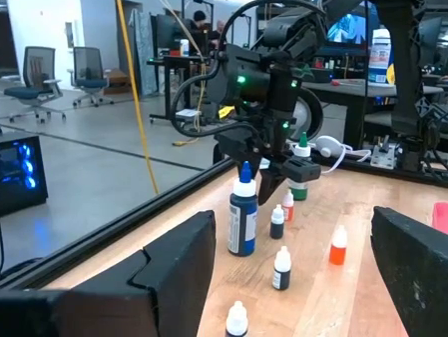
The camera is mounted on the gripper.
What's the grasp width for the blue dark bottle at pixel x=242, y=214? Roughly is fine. 3 centimetres
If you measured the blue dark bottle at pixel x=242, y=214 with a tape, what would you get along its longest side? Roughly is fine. 12 centimetres
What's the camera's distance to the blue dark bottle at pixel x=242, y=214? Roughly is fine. 38 centimetres
